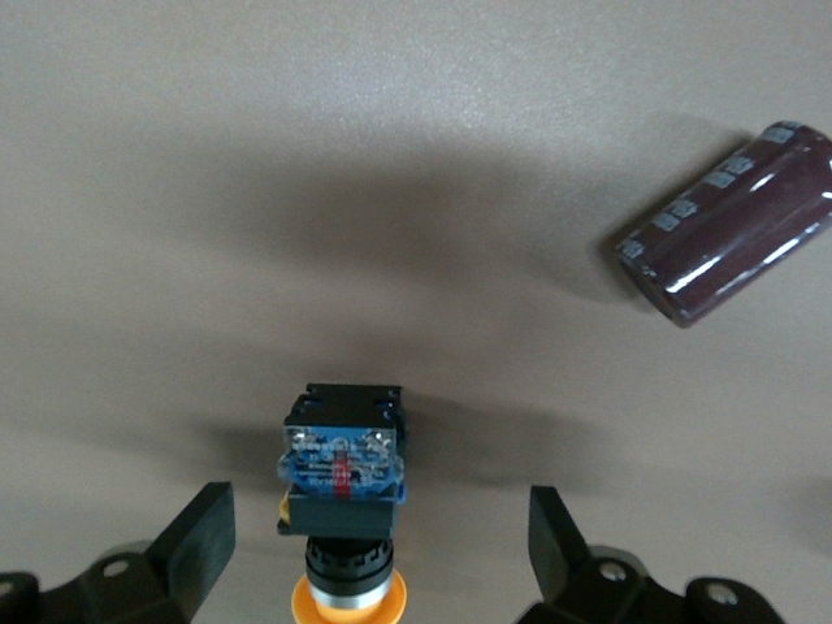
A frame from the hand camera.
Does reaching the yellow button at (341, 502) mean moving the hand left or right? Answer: Left
